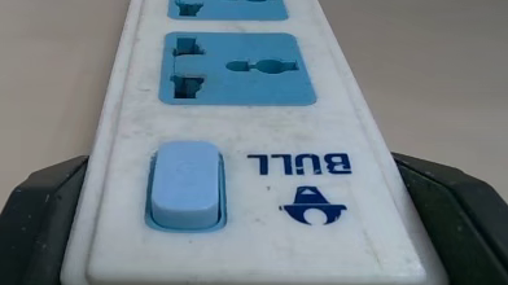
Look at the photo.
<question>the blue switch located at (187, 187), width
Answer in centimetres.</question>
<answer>Looks like 1.2 centimetres.</answer>
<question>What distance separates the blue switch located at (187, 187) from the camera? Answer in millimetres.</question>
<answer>The depth is 80 millimetres.</answer>
